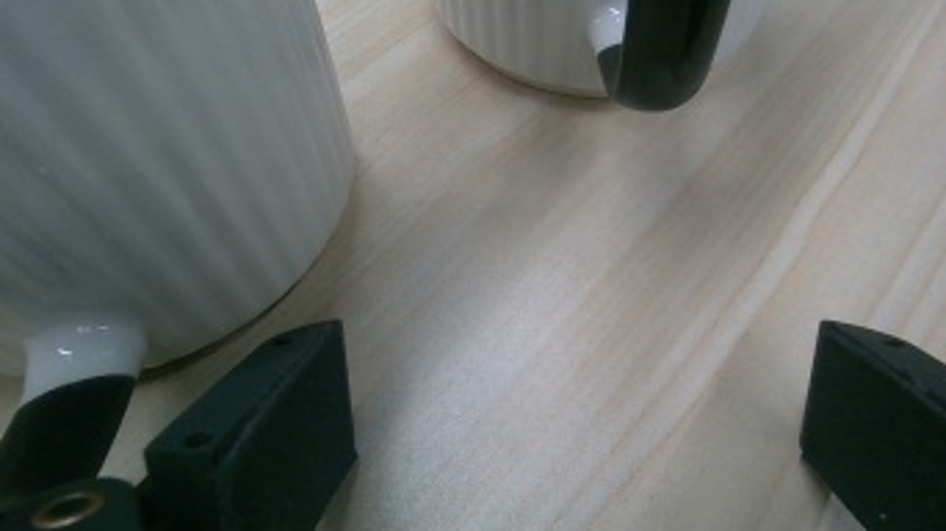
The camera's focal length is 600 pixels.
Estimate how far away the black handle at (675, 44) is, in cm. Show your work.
True span ≈ 1.3 cm
Edges: (627, 29), (712, 56)
Span in pixels = √((712 − 627)² + (56 − 29)²) = 89 px
Distance = focal length × true span / span in pixels = 600 × 1.3 / 89 = 8.8 cm
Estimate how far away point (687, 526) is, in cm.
9.7
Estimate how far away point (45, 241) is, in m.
0.072
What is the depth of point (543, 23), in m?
0.124
